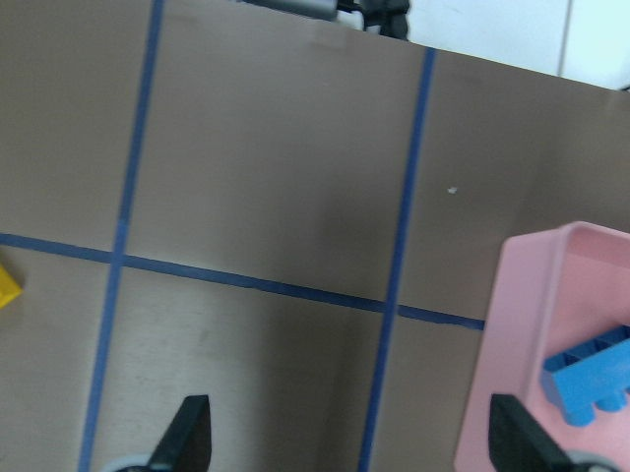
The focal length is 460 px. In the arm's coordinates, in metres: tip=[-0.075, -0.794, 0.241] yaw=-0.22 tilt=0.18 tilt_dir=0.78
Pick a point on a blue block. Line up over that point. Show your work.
Blue block: pixel (587, 376)
Spot straight below the gripper: (308, 312)
Error right in the picture ~ 0.234 m
Error up in the picture ~ -0.056 m
Picture right, in the arm's axes = (cos(yaw), sin(yaw)) = (cos(-0.22), sin(-0.22)) = (0.976, -0.218)
Picture up, in the arm's axes = (-sin(yaw), cos(yaw)) = (0.218, 0.976)
Move = error right * picture right + error up * picture up = 0.234 * (0.976, -0.218) + (-0.056) * (0.218, 0.976) = (0.216, -0.106) m
Goal = tip + move = (-0.075, -0.794) + (0.216, -0.106) = (0.141, -0.900) m
Length of the move = sqrt(0.216**2 + (-0.106)**2) = 0.241 m
Lined up before the move (within 0.02 m)? 0.241 >= 0.02, so no
